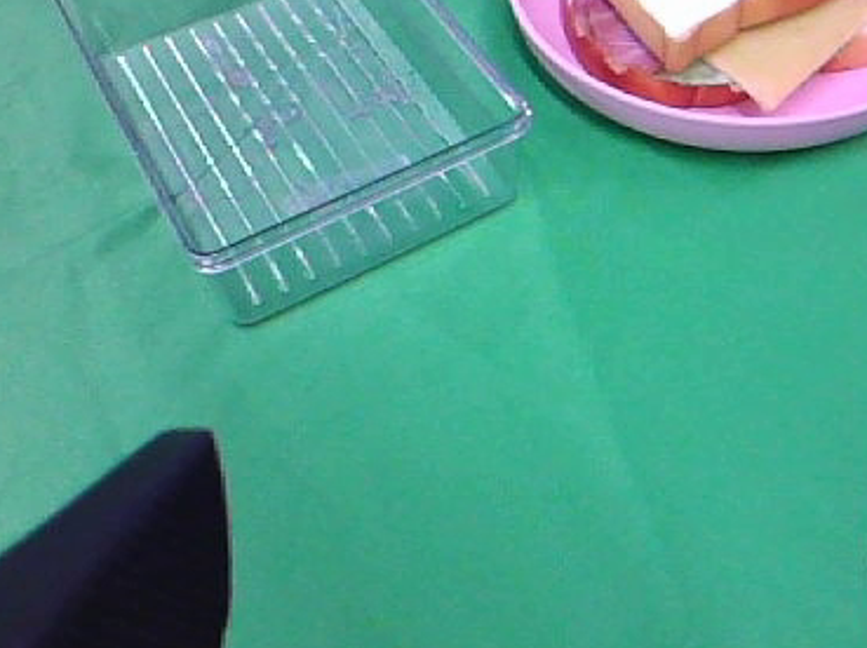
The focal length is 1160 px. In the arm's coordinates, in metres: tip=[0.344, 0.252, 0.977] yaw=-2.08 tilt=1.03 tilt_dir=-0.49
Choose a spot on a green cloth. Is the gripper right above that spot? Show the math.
Green cloth: pixel (555, 468)
Where the gripper would land: below the image
Gap right in the image ≈ 0.003 m
Gap up in the image ≈ 0.122 m
Image right, in the arm's axes = (cos(yaw), sin(yaw)) = (cos(-2.08), sin(-2.08)) = (-0.487, -0.873)
Image up, in the arm's axes = (-sin(yaw), cos(yaw)) = (0.873, -0.487)
Move = gap right × image right + gap up × image up = 0.003 × (-0.487, -0.873) + 0.122 × (0.873, -0.487) = (0.105, -0.062) m
New position = tip + move = (0.344, 0.252) + (0.105, -0.062) = (0.449, 0.190) m
Length of the move = √(0.105² + (-0.062)²) = 0.122 m
Lined up (within 0.02 m)? 0.122 ≥ 0.02, so no
